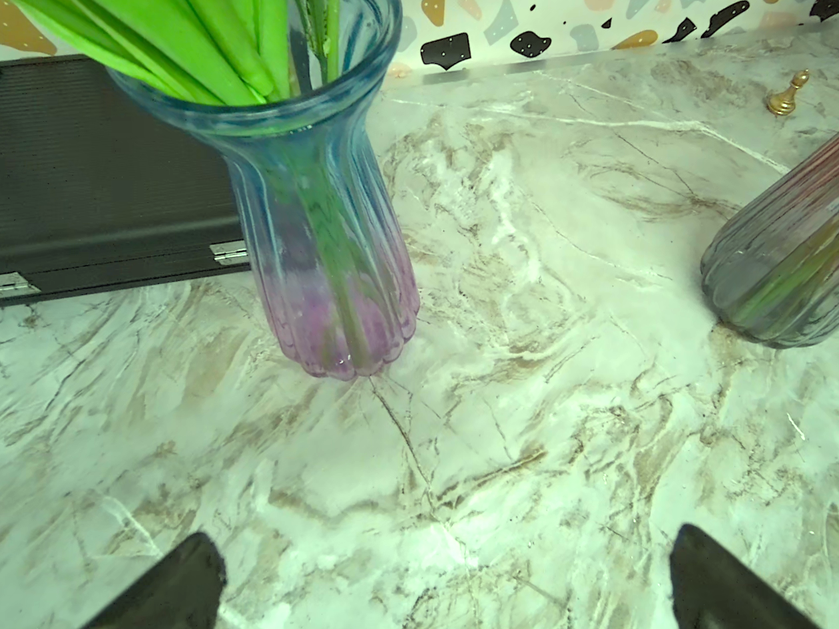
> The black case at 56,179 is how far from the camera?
31.9 cm
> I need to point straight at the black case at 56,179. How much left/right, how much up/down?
27.8 cm left; 1.5 cm up
